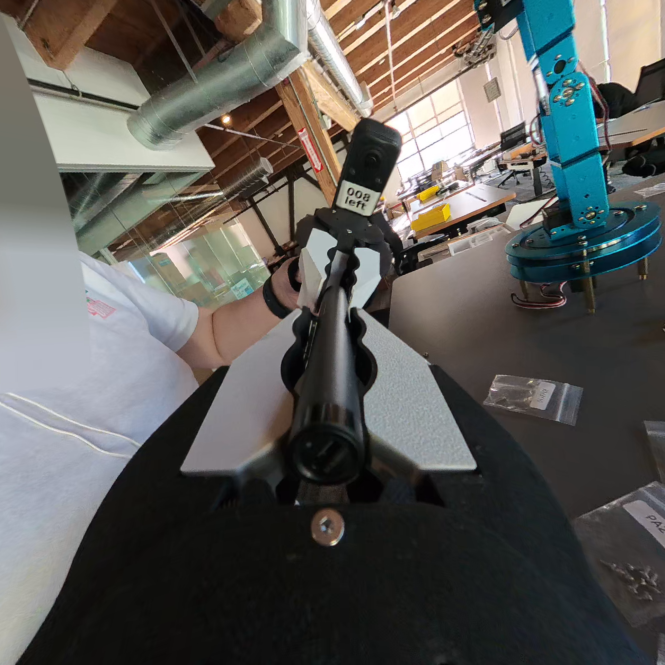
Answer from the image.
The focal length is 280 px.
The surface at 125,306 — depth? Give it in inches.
12.9 in
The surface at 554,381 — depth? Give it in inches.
9.3 in
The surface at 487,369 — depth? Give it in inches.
11.1 in
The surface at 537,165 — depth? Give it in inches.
128.8 in
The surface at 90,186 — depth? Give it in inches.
118.1 in
